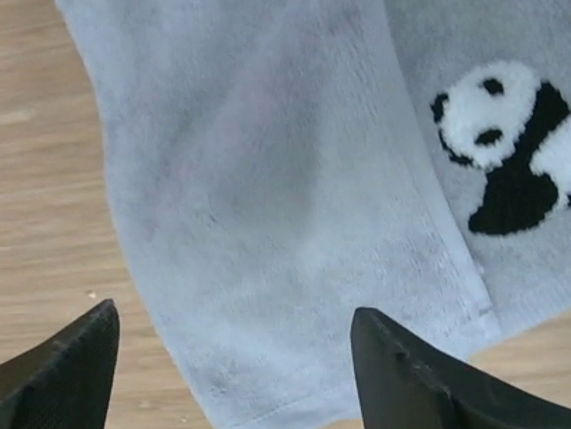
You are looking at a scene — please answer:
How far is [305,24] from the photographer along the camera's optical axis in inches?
8.31

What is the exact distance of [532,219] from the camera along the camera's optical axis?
0.721 feet

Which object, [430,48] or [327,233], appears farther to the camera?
[327,233]

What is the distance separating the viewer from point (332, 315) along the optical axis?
0.240 meters

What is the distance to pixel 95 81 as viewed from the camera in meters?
0.225

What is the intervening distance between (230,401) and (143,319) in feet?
0.184

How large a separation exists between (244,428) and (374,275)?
0.318 ft

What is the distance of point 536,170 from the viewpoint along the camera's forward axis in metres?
0.215

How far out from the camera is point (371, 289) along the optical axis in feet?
0.775

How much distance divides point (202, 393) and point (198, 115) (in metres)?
0.127

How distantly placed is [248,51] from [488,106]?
0.092 meters

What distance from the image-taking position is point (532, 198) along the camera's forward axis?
8.55 inches

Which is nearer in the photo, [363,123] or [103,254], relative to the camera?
[363,123]

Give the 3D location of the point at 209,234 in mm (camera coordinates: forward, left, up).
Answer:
(235, 33, -9)

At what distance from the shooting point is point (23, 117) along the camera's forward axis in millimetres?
232

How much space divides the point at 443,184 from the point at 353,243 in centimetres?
4.3

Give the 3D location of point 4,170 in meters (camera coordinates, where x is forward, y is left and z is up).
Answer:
(0.239, 0.124, 0.020)

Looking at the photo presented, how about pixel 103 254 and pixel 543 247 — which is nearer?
pixel 543 247

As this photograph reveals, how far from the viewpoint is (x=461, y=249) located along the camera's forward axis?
228 millimetres

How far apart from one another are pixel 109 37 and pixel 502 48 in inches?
5.85

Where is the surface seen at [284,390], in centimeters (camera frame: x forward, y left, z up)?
(25.0, 0.1, -8.1)
